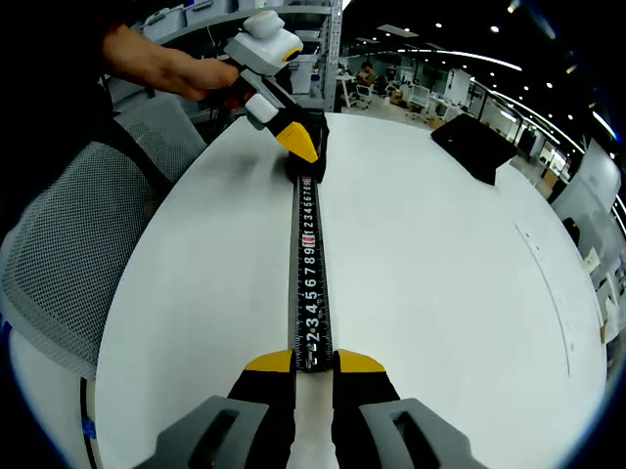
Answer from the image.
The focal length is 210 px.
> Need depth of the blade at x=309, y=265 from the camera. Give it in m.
0.148 metres
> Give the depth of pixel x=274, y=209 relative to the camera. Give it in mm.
207 millimetres
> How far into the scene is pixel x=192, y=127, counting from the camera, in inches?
11.9 inches
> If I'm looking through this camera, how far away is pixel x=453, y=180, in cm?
29.9 centimetres
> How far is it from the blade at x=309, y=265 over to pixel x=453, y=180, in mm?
323 millimetres
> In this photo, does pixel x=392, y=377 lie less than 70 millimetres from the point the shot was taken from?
no
